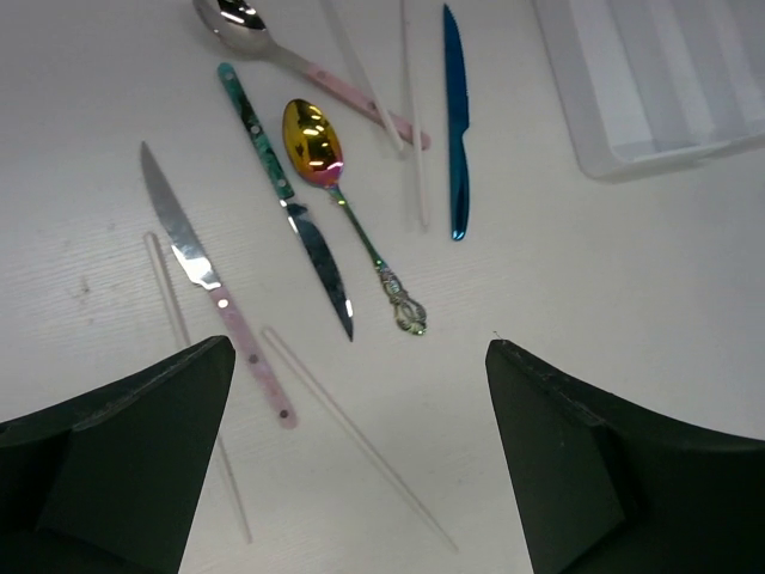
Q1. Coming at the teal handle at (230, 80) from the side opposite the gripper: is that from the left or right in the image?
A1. left

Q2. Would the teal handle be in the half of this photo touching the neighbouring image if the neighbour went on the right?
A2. no

